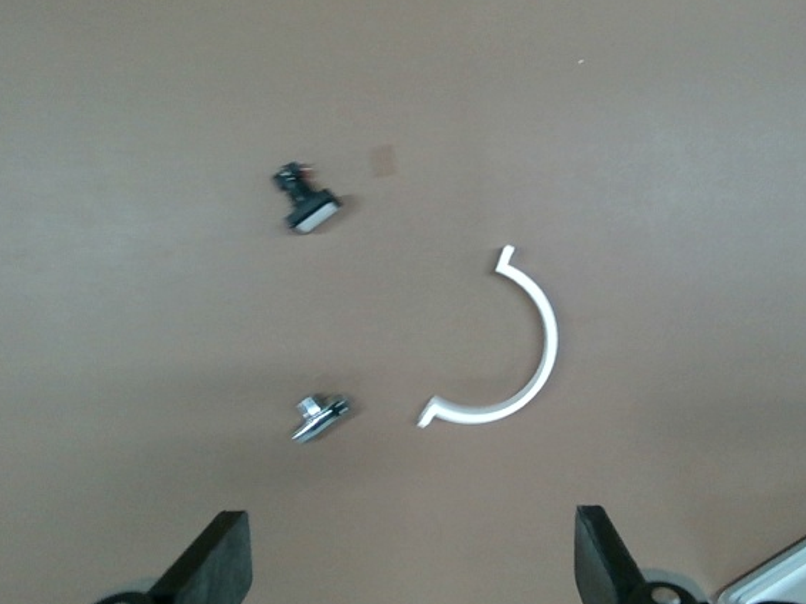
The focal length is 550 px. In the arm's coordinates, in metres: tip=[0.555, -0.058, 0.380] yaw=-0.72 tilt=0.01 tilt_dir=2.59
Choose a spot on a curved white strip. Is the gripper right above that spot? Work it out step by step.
Curved white strip: pixel (443, 409)
Spot straight below the gripper: (443, 339)
Offset right in the picture ≈ -0.001 m
Offset up in the picture ≈ -0.069 m
Picture right, in the arm's axes = (cos(yaw), sin(yaw)) = (cos(-0.72), sin(-0.72)) = (0.752, -0.659)
Picture up, in the arm's axes = (-sin(yaw), cos(yaw)) = (0.659, 0.752)
Move = offset right · picture right + offset up · picture up = -0.001 · (0.752, -0.659) + (-0.069) · (0.659, 0.752) = (-0.046, -0.051) m
Goal = tip + move = (0.555, -0.058) + (-0.046, -0.051) = (0.509, -0.109) m
Distance to move = √((-0.046)² + (-0.051)²) = 0.069 m
Lined up (within 0.02 m)? 0.069 ≥ 0.02, so no
